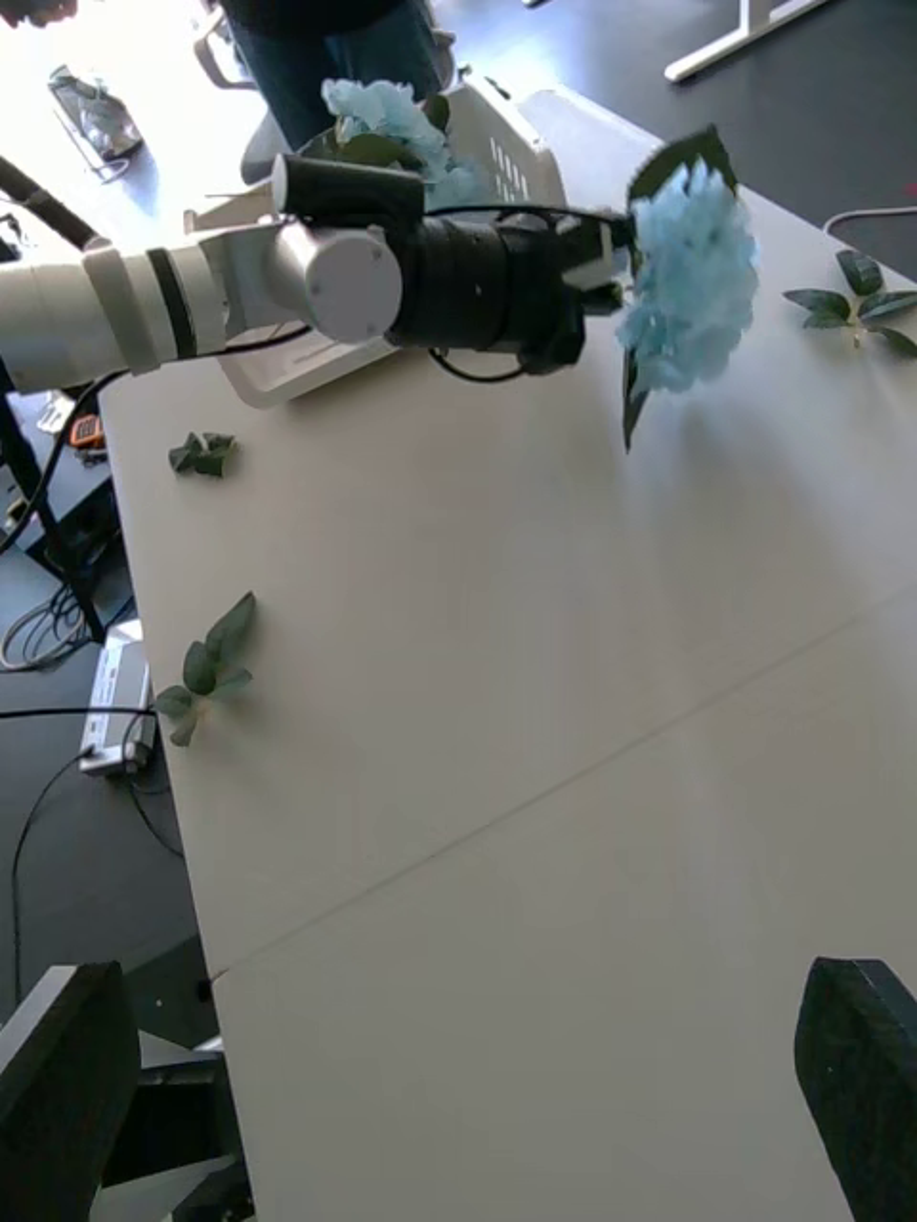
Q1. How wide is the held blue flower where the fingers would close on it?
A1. Maybe 8.9 cm.

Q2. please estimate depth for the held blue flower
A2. Its depth is about 51.0 cm.

